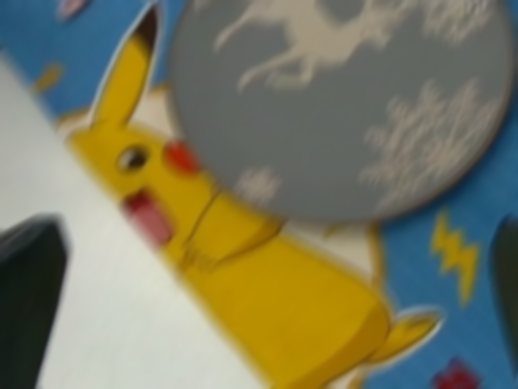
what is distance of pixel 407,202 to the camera 39.8 cm
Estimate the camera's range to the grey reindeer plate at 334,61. 44.4 cm
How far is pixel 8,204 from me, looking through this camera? 47.6 cm
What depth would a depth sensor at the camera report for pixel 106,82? 48.2 cm
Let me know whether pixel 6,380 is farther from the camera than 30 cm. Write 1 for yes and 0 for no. 0
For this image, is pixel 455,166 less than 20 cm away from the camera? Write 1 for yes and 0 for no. 0
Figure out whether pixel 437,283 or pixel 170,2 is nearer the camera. pixel 437,283
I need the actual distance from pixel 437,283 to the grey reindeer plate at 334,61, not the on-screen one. 14.8 cm
